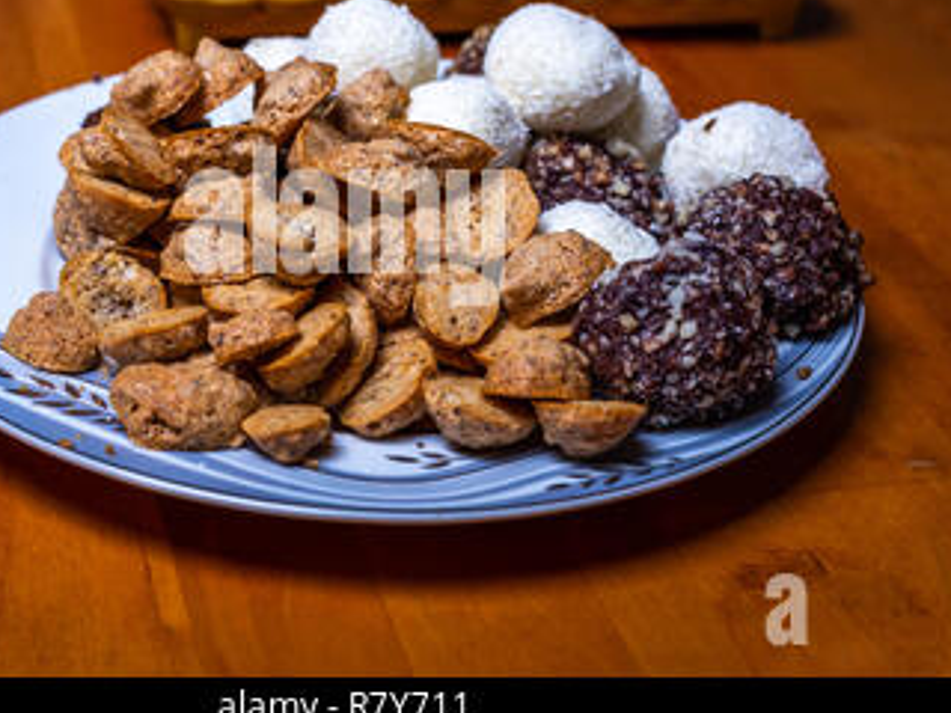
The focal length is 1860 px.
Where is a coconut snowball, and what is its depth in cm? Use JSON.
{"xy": [738, 152], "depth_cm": 47.8}
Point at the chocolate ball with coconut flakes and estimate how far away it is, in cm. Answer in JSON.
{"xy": [679, 334], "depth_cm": 41.9}
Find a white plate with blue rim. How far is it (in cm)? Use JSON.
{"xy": [69, 420], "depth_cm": 41.7}
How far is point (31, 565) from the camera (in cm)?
42.1
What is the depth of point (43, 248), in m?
0.48
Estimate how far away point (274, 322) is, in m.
0.42
